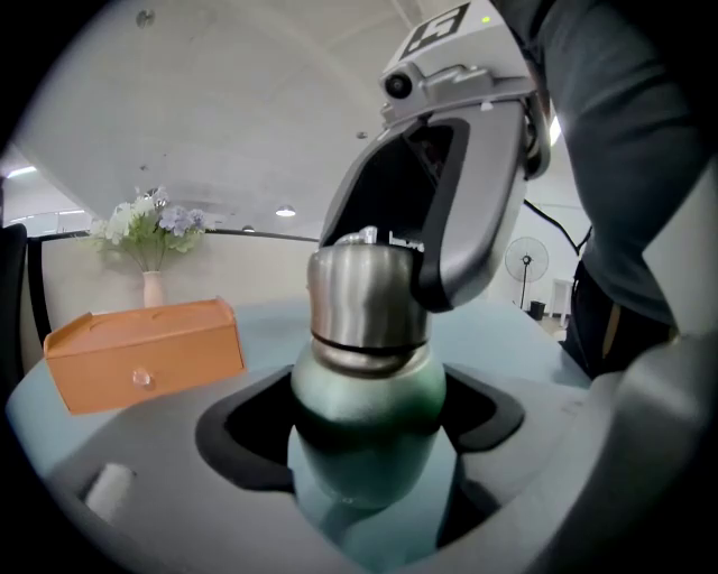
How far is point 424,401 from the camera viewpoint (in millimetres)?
68

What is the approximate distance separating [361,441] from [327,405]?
2.5 cm

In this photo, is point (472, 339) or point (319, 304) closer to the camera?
point (319, 304)

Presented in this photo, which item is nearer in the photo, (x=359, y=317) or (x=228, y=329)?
(x=359, y=317)

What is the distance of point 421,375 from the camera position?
72mm

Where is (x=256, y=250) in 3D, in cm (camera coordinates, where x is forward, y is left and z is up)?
(54.7, 37.3, 12.6)

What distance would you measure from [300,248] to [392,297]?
0.721 meters

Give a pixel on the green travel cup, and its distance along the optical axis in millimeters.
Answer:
(365, 409), 65 millimeters

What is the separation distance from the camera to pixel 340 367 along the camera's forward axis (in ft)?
0.232

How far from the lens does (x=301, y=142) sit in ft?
8.542

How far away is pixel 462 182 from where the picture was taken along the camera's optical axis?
42mm

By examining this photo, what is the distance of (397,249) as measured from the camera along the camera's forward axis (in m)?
0.064

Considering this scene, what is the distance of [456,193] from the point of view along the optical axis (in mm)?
42

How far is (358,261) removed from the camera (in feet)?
0.205

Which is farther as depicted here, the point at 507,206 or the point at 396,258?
the point at 396,258

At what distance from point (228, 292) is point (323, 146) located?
363.4 cm

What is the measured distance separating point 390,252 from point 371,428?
0.257 feet

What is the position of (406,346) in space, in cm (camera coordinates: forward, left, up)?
(6.9, -2.0, -2.7)

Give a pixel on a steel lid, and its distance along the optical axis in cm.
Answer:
[365,296], 6.3 cm
